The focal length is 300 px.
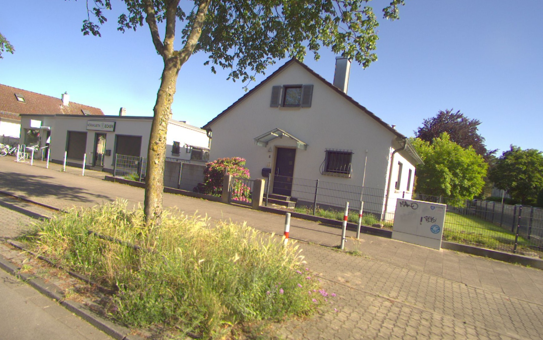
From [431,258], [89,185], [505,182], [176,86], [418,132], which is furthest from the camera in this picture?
[505,182]

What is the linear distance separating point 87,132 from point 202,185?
12.9m

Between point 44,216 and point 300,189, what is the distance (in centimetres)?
871

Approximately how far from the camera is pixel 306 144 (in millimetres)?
12640

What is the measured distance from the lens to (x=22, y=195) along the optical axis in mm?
8620

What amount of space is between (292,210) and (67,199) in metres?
7.42

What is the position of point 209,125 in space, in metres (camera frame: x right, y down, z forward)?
(-3.07, -2.13, 15.20)

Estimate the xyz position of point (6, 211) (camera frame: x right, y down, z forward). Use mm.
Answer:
(-5802, 879, 6622)

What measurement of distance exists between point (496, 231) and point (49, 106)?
40.7 meters

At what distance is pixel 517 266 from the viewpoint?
22.0ft

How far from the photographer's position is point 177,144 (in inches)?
716

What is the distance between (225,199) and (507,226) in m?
14.5

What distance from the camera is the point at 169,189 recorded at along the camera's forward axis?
1244cm

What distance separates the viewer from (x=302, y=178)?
41.9ft

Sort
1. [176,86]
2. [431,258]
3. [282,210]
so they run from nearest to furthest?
[176,86], [431,258], [282,210]

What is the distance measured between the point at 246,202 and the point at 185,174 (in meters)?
3.24

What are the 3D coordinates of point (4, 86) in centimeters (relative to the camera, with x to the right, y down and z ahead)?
(-2700, -811, 3112)

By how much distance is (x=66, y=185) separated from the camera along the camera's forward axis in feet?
39.7

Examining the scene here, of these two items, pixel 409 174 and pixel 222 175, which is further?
pixel 409 174

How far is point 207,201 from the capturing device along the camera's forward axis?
11271 millimetres

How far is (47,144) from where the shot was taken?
85.1 ft

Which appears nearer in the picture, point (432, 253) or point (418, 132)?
point (432, 253)

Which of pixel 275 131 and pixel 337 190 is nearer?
pixel 337 190
